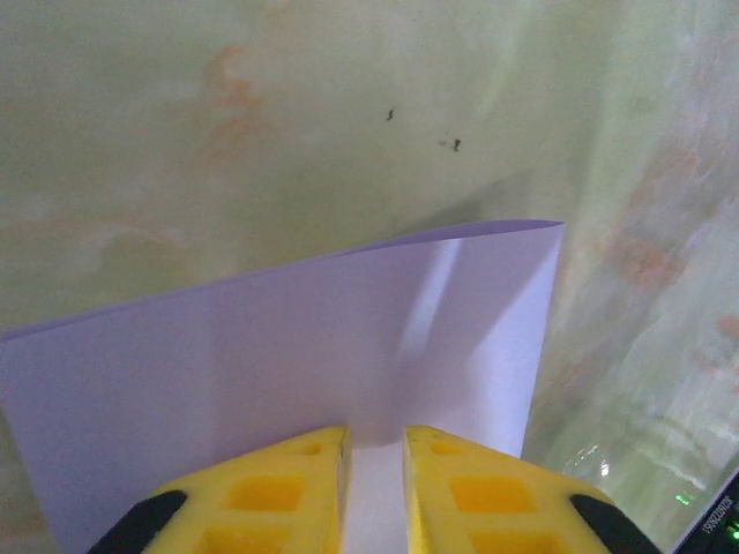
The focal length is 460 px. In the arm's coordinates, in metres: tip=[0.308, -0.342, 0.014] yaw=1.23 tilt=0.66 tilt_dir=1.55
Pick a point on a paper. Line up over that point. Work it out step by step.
Paper: at (383, 337)
Where the gripper would land: (374, 418)
Error right in the image: about -0.001 m
Error up in the image: about 0.021 m
Image right, in the arm's axes = (cos(yaw), sin(yaw)) = (cos(1.23), sin(1.23)) = (0.334, 0.942)
Image up, in the arm's axes = (-sin(yaw), cos(yaw)) = (-0.942, 0.334)
Move = error right * image right + error up * image up = -0.001 * (0.334, 0.942) + 0.021 * (-0.942, 0.334) = (-0.020, 0.006) m
Goal = tip + move = (0.308, -0.342) + (-0.020, 0.006) = (0.288, -0.336) m
Length of the move = sqrt((-0.020)^2 + 0.006^2) = 0.021 m
Lined up before moving (within 0.02 m)? 0.021 >= 0.02, so no
